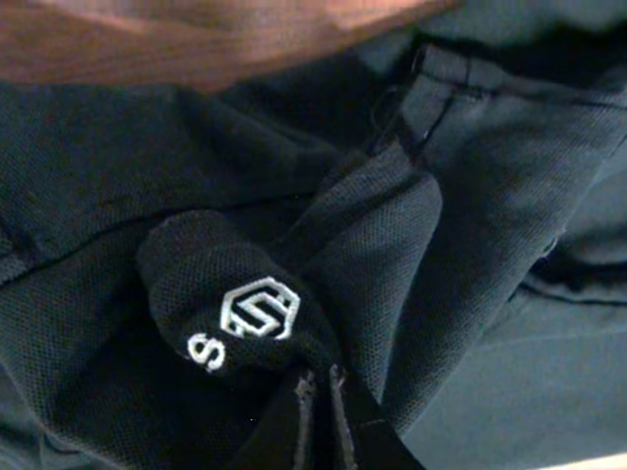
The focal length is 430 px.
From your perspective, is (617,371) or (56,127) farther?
(617,371)

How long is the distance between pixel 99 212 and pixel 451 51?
115mm

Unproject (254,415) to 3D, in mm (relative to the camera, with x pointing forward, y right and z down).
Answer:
(97, -13, 41)

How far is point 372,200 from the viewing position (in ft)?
0.373

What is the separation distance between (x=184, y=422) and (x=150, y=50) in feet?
0.376

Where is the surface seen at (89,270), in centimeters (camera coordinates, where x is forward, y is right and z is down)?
(10.1, -5.3, 0.9)

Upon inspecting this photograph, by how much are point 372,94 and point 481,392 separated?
146 mm

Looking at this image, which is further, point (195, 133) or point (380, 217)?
point (195, 133)

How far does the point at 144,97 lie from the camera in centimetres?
12.4

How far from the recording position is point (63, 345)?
0.313 ft

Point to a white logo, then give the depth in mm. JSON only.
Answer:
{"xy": [257, 313], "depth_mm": 90}

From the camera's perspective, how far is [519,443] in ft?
0.702

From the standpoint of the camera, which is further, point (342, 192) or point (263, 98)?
point (263, 98)

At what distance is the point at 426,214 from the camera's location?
0.114 metres

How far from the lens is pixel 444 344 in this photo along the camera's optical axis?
0.116 meters

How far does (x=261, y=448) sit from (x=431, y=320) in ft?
0.237

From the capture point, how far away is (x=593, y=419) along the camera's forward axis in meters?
0.214

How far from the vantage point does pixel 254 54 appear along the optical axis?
0.143m
